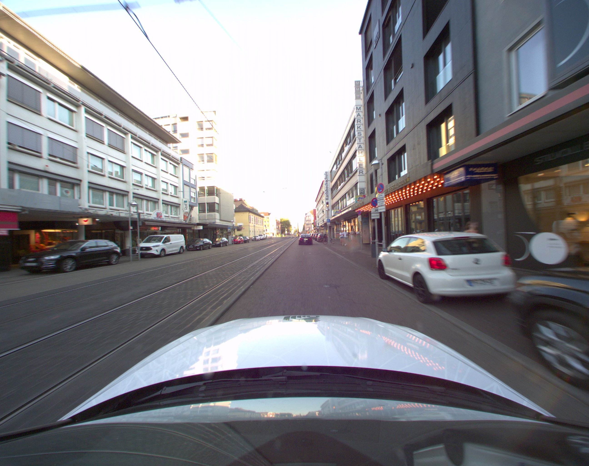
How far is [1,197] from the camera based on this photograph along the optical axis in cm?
1197

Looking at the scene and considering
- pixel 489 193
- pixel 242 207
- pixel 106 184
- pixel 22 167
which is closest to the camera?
pixel 489 193

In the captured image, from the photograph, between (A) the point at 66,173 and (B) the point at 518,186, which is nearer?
(B) the point at 518,186

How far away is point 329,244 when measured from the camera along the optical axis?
1034 inches

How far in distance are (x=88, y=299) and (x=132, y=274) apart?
4176mm

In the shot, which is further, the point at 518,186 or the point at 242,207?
the point at 242,207

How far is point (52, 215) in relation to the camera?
561 inches

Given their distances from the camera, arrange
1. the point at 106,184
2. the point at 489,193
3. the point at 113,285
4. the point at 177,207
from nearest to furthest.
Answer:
1. the point at 113,285
2. the point at 489,193
3. the point at 106,184
4. the point at 177,207

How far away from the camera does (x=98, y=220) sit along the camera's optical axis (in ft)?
59.1

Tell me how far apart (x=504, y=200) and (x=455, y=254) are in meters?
4.91

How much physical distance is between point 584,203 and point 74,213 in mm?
24829

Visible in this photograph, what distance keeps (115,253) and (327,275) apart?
49.2 feet

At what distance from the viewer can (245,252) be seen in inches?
714

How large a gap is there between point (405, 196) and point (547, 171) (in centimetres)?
696

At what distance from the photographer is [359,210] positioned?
20683 millimetres

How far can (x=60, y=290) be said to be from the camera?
6706 mm

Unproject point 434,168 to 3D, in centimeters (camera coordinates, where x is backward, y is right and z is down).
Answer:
(-792, 489, -223)

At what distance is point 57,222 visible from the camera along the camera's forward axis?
57.4 feet

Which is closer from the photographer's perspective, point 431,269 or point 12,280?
point 431,269

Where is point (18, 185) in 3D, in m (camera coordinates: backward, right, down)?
(-13.24, -16.80, -2.74)

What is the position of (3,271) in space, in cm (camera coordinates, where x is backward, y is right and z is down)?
(-1193, -1598, 212)

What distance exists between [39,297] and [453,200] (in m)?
14.8

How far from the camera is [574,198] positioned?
720 centimetres
